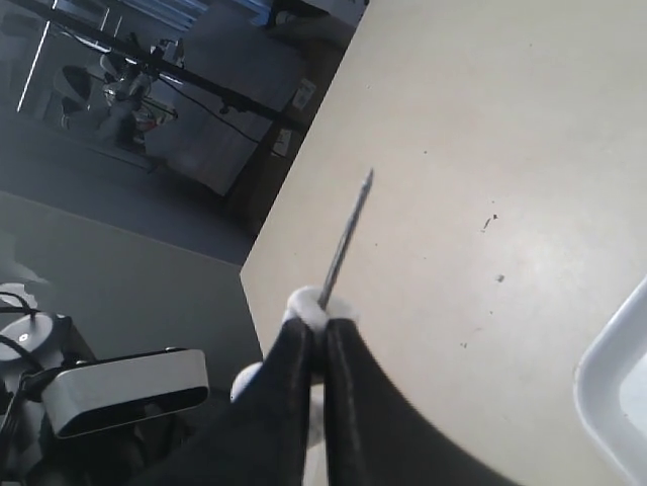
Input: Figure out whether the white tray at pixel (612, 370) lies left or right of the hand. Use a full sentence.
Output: The white tray at pixel (612, 370) is positioned to the gripper's right.
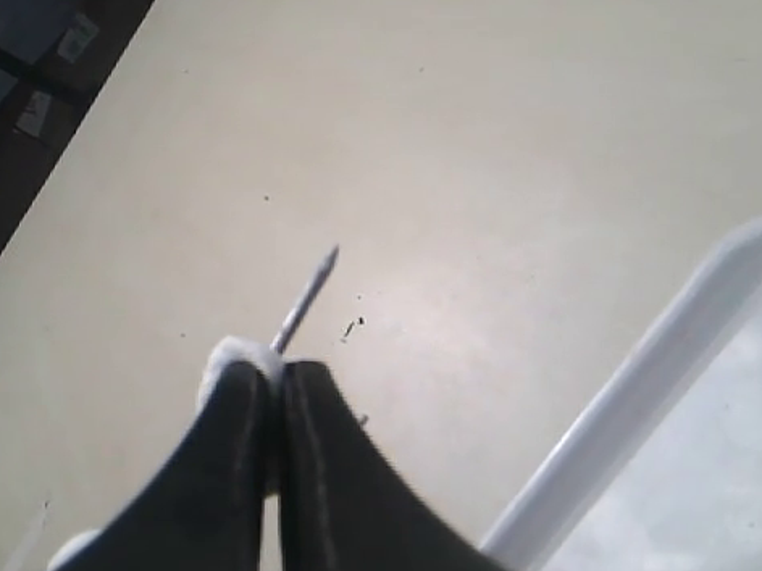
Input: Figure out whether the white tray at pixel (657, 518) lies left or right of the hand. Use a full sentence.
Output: The white tray at pixel (657, 518) is positioned to the gripper's right.
